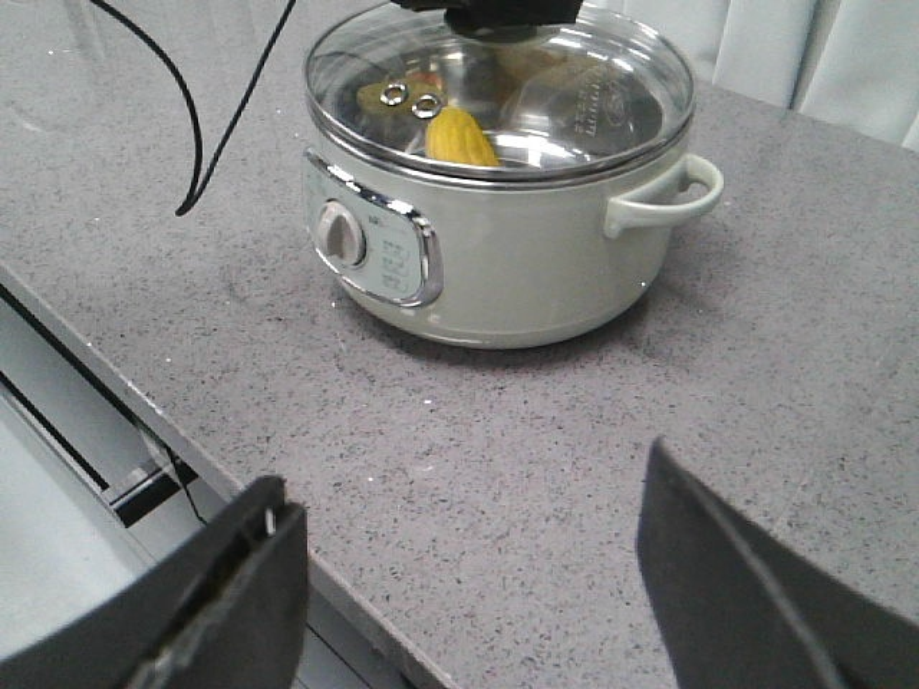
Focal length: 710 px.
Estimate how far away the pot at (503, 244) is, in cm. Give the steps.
Actual size ≈ 24.0 cm
Opposite edges: (303, 174), (721, 174)
Size in pixels = 721 - 303 = 418 px
Depth = focal length * actual size / size in pixels = 710 * 24.0 / 418 = 40.8 cm
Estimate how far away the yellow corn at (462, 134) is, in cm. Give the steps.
Actual size ≈ 4.4 cm
Opposite edges: (426, 128), (489, 139)
Size in pixels = sqrt((489 - 426)^2 + (139 - 128)^2) = 64 px
Depth = focal length * actual size / size in pixels = 710 * 4.4 / 64 = 48.8 cm
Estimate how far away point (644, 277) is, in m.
0.443
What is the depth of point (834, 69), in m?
0.667
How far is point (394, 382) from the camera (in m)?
0.441
